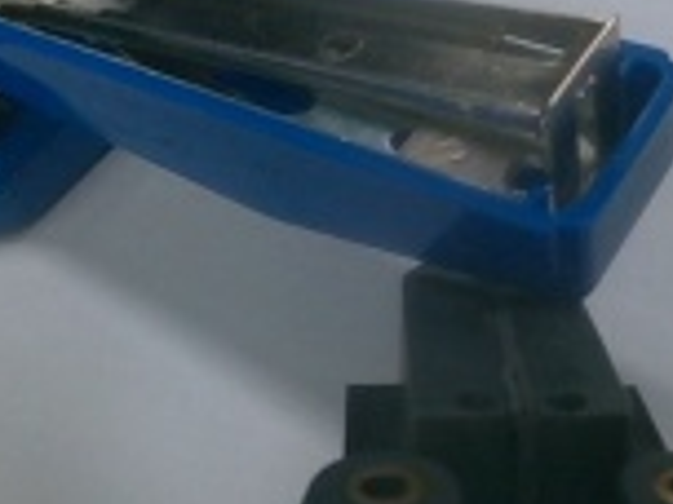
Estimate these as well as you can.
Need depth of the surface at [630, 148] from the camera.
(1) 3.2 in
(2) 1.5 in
1
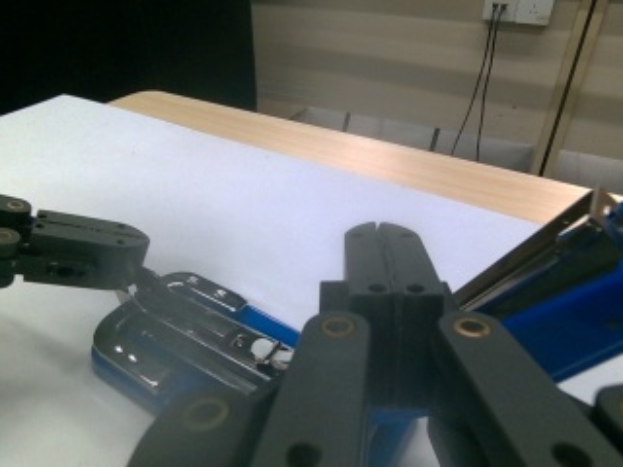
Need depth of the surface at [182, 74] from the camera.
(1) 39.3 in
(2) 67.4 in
1
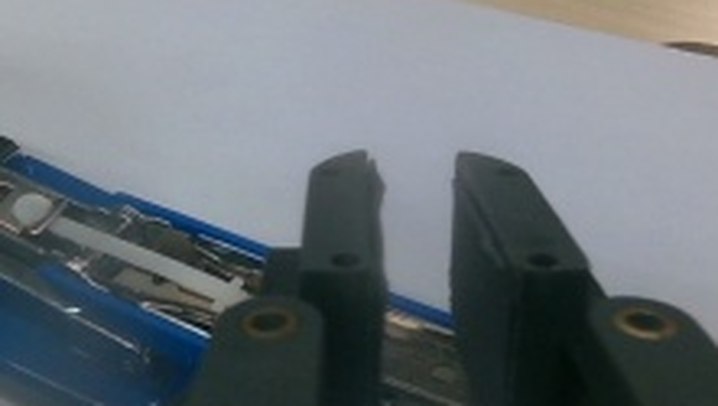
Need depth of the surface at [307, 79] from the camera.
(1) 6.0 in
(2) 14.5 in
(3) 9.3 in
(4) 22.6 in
3
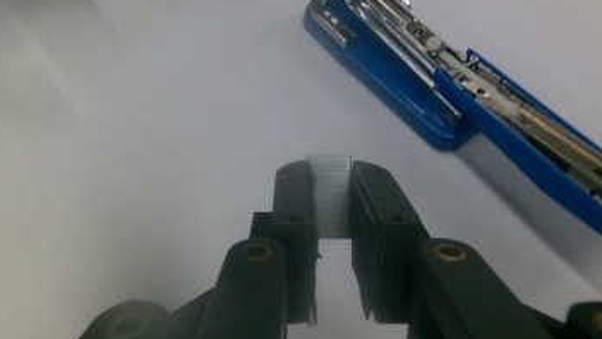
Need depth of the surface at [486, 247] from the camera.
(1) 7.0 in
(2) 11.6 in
1
